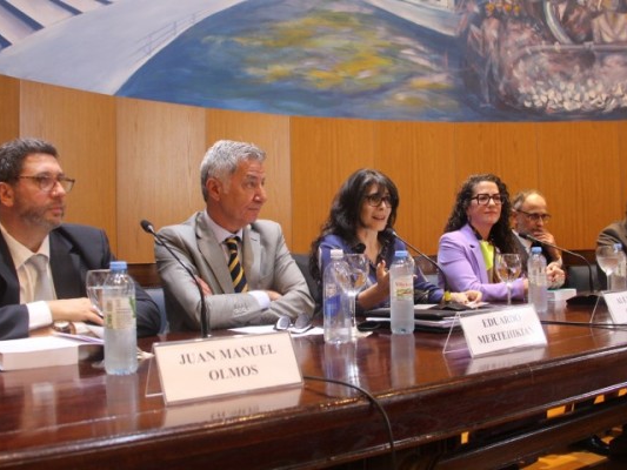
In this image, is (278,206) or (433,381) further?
(278,206)

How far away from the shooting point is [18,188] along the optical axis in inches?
78.0

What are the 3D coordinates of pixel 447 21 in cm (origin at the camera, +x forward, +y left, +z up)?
(612, -128, 203)

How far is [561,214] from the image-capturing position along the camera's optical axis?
5965 mm

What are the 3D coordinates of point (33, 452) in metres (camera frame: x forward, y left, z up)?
(0.64, 0.28, -0.22)

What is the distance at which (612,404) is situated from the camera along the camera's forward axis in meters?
1.73

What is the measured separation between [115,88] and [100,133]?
1.72ft

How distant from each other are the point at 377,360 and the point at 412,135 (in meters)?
4.68

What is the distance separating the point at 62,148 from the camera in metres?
4.14

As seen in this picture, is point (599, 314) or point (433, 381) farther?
point (599, 314)

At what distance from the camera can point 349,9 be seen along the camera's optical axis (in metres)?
5.79

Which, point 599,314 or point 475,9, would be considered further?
point 475,9

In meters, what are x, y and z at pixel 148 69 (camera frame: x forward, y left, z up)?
(4.89, 1.24, 1.24)

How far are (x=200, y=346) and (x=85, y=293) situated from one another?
4.01 feet

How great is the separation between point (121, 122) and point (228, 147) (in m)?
2.47

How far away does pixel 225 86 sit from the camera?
17.2 feet

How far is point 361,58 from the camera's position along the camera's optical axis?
5825mm

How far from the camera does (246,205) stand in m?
2.20

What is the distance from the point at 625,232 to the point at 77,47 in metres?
3.87

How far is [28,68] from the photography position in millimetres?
4287

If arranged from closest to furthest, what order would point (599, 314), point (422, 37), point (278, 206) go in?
point (599, 314)
point (278, 206)
point (422, 37)

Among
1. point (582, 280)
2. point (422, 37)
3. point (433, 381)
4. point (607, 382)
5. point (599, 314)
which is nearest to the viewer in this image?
point (433, 381)

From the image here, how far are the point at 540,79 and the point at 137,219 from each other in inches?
158
